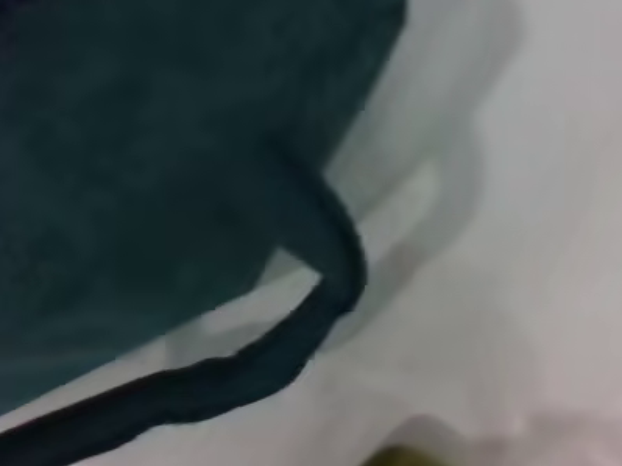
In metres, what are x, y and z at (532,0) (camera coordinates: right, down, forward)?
(0.071, -0.075, 0.305)

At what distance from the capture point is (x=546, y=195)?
0.310m

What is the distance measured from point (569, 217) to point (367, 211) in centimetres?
6.7

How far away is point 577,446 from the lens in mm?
317

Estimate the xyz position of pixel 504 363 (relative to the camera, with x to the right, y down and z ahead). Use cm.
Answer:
(6.4, 4.4, 32.1)

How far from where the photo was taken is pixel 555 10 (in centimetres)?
30.3

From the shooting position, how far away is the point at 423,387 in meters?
0.331

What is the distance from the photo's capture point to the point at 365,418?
0.339 metres

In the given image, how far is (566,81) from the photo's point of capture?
0.999 feet

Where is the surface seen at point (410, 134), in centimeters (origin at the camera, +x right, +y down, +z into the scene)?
(3.4, -3.4, 32.1)

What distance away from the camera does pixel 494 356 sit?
1.055 feet

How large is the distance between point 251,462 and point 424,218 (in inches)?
4.43

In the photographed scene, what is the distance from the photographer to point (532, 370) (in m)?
0.318

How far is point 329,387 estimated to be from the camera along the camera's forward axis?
34.1cm

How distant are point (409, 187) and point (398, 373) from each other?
6.5cm

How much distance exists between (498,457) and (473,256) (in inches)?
2.69

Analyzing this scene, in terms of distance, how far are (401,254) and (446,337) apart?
0.032 metres

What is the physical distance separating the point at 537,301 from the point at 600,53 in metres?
0.082
